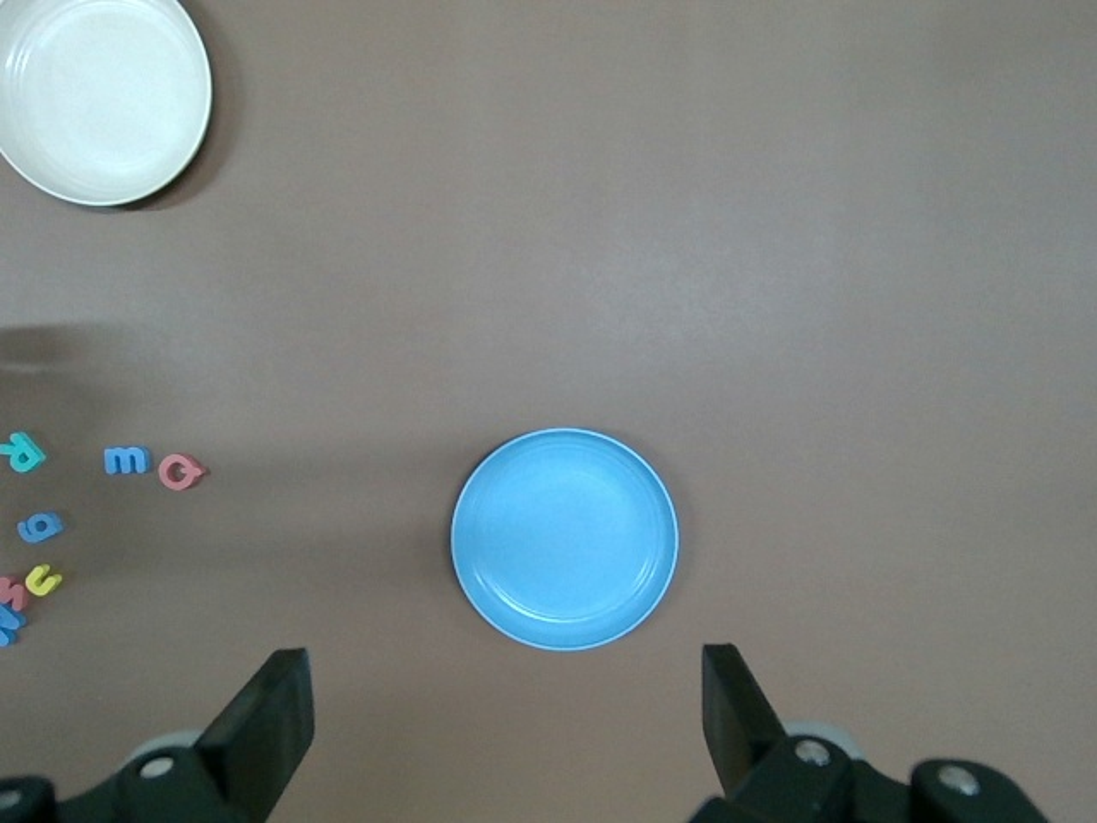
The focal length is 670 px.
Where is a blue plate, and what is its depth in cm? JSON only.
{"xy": [566, 523], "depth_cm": 59.1}
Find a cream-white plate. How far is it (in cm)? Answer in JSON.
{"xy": [108, 84], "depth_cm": 56.9}
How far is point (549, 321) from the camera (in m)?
0.583
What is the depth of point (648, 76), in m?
0.564
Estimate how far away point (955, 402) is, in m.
0.581
